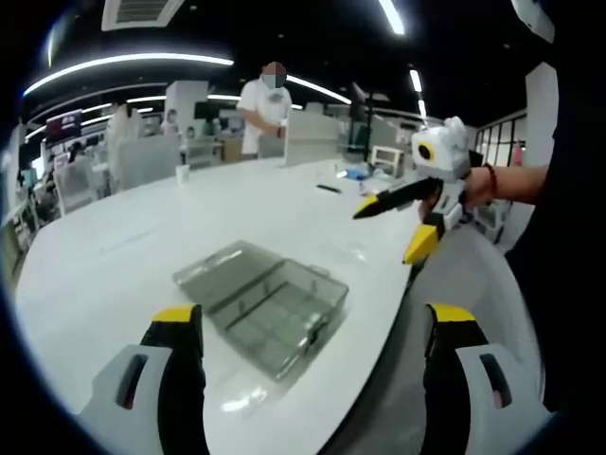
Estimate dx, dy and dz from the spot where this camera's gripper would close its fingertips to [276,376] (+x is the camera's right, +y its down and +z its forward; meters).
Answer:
(-0.039, 0.133, 0.059)

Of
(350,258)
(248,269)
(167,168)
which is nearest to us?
(248,269)

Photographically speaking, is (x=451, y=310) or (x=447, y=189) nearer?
(x=451, y=310)

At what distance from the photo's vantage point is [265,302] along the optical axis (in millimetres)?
290

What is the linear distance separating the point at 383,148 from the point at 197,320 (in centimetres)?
139.3

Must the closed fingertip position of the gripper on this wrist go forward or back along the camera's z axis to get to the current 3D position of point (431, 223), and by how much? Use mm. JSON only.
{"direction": "forward", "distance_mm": 60}

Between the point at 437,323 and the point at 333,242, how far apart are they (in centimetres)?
40.0

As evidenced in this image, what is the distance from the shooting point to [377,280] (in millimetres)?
360

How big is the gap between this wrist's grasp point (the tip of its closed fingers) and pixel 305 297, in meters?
0.200

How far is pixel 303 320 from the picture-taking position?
0.878ft

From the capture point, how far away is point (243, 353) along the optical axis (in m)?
0.206

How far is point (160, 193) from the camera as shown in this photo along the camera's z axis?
67.8cm

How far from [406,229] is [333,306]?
42.5cm

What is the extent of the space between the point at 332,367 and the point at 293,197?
23.53 inches

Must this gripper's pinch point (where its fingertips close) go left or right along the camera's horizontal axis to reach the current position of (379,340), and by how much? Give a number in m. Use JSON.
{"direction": "right", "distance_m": 0.099}

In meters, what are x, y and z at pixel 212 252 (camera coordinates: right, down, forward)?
(-0.210, 0.067, 0.388)

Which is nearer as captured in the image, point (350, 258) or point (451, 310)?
point (451, 310)

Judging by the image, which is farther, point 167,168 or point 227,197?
point 167,168

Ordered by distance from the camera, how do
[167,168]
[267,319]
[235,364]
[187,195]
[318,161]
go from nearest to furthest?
[235,364] → [267,319] → [187,195] → [167,168] → [318,161]

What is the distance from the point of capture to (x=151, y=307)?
0.227 metres

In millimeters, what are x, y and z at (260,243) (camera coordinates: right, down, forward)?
(-113, 49, 442)

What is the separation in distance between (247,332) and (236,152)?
181.31 inches

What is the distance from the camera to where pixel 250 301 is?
0.898 ft

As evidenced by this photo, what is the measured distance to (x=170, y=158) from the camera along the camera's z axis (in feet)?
3.375

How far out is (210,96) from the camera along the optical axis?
4.371 metres

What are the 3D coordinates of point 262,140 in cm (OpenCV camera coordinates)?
(-39.8, -65.8, 153.0)

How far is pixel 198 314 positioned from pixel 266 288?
8.84 inches
